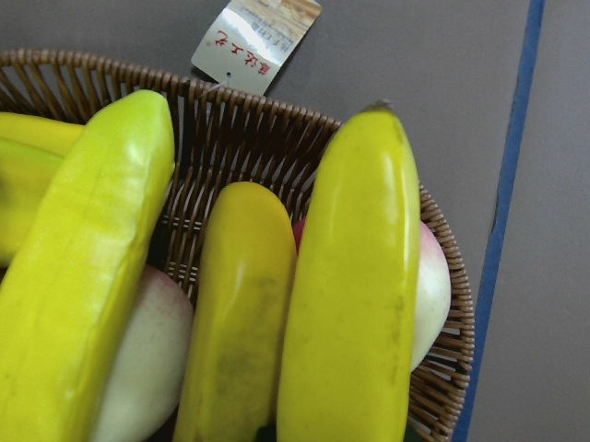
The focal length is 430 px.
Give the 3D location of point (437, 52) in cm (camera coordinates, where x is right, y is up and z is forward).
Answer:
(8.5, 10.1, 25.7)

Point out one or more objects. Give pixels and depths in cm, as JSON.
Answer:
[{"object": "pale pinkish fruit", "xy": [434, 277], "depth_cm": 16.2}]

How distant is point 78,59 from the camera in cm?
18.6

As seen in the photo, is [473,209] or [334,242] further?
[473,209]

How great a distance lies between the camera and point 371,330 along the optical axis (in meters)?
0.103

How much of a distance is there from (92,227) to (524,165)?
0.812ft

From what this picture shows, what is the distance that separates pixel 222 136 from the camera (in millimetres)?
214

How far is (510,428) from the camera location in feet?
0.881

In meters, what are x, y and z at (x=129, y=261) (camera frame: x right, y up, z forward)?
(-0.054, -0.013, 0.137)

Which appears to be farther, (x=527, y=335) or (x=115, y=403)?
(x=527, y=335)

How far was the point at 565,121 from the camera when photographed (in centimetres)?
26.9

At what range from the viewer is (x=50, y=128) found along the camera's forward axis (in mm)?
181

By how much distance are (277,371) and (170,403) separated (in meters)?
0.050

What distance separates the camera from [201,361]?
4.89 inches

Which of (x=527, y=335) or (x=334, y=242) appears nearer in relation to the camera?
(x=334, y=242)

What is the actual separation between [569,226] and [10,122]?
31.1 cm

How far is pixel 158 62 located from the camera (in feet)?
0.770

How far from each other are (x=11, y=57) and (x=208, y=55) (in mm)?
91
